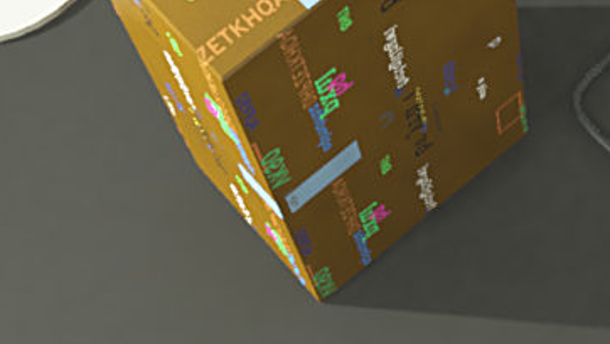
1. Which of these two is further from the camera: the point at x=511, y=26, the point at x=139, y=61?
The point at x=139, y=61.
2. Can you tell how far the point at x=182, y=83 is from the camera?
Approx. 0.457 m.
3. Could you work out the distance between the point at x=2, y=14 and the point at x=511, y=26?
Approx. 0.216 m.
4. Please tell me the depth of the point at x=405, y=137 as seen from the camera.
Approx. 0.490 m.
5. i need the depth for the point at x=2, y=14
Approx. 0.606 m.
